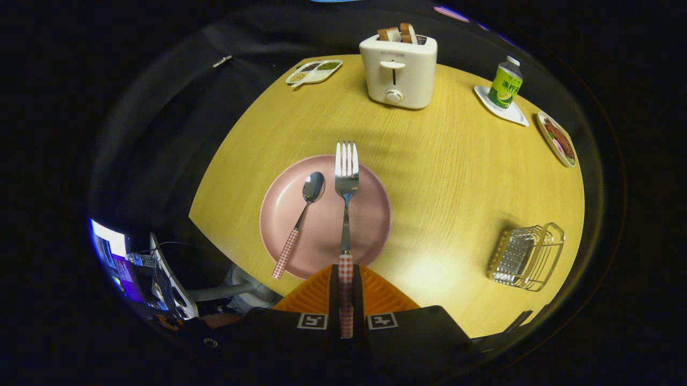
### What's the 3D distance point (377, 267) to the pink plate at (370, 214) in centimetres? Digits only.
9.5

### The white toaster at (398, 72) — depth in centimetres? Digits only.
20.8

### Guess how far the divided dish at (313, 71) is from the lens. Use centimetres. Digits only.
40.9

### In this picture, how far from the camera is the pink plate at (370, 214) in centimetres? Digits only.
25.6

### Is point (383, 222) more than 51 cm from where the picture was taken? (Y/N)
N

